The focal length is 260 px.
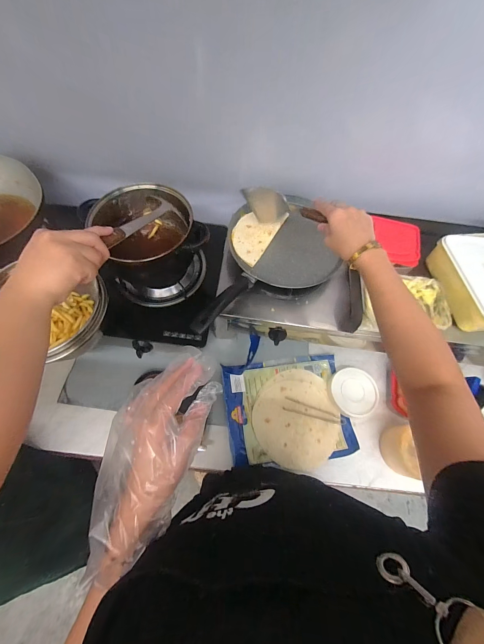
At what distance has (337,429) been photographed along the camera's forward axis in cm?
61.2

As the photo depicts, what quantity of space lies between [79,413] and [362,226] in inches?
28.22

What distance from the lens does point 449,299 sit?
0.56 m

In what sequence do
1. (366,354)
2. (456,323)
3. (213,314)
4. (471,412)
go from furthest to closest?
(366,354)
(456,323)
(213,314)
(471,412)

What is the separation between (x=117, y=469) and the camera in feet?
0.85

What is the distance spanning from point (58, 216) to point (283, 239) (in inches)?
25.24

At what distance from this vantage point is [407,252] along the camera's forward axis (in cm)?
57.3

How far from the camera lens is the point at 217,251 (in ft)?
2.28

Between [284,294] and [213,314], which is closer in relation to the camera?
[213,314]

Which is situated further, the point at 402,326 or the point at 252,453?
the point at 252,453

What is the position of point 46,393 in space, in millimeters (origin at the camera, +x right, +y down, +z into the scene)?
(-442, 162, 586)

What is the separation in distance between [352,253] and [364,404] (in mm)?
407

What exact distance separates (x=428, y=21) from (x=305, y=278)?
83.5 cm

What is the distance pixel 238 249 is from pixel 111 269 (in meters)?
0.31

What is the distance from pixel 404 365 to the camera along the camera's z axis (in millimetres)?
347

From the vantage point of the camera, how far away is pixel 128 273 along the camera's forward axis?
2.118 feet

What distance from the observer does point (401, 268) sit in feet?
1.88

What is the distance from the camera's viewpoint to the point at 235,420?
607 millimetres

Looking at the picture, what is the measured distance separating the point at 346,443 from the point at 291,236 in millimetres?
500

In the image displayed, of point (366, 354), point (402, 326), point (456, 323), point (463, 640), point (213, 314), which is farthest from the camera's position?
point (366, 354)

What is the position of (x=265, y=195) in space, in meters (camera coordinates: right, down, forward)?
(0.050, -0.272, 0.555)

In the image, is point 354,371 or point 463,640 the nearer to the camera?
point 463,640

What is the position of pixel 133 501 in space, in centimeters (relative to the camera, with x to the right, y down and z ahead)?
(-10.1, 16.8, 24.2)
